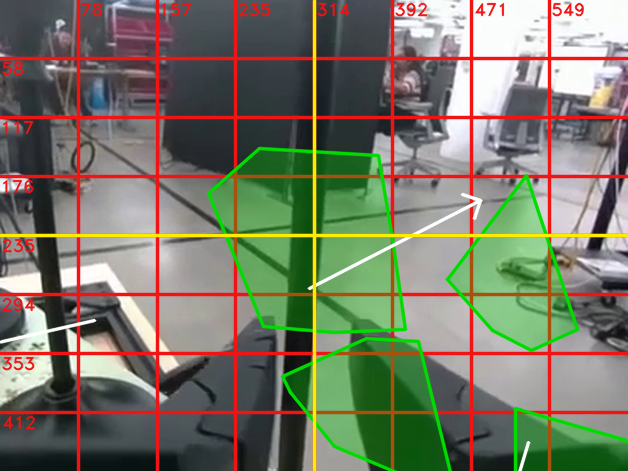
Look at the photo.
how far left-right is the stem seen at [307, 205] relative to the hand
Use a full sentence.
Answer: The side offset from the fingertips to the stem seen at [307, 205] works out to 0.4 centimeters left.
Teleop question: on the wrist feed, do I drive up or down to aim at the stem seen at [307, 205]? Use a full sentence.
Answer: Going by the hand-eye camera, the hand must shift toward the stem seen at [307, 205] up.
